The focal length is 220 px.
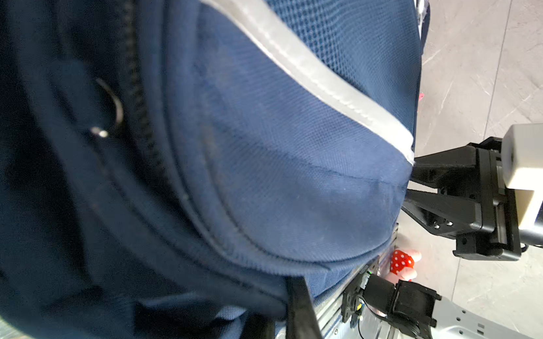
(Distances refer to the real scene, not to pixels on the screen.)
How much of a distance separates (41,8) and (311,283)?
12.9 cm

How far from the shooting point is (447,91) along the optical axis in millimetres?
612

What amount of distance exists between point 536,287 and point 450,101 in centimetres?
49.9

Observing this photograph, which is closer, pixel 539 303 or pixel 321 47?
pixel 321 47

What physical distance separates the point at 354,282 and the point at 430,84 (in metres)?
0.579

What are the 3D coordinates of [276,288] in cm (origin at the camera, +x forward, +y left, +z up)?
(8.3, -0.2, -4.0)

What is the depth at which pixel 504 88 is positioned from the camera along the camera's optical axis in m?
0.533

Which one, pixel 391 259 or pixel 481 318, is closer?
pixel 481 318

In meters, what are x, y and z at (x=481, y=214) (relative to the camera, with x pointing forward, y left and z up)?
(0.179, -0.177, -0.035)

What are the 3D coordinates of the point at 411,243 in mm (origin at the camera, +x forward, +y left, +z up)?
(730, -470, -231)

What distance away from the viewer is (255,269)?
3.27 inches

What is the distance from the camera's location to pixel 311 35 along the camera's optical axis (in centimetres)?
6.5

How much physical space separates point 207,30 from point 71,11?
34mm

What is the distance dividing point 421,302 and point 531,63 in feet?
1.954

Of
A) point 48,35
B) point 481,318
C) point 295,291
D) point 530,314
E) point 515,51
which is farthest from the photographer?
point 530,314

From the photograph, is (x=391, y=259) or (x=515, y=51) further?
(x=391, y=259)

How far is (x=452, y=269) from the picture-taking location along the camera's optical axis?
667mm

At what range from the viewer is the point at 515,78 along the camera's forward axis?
0.517 metres

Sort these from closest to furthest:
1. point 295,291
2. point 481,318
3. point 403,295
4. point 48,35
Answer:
point 48,35, point 295,291, point 481,318, point 403,295

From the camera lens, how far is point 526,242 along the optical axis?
176 millimetres

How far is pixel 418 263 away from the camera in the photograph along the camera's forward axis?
727 mm

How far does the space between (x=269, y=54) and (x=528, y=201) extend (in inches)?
8.94

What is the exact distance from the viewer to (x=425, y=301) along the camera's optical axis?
0.427 metres
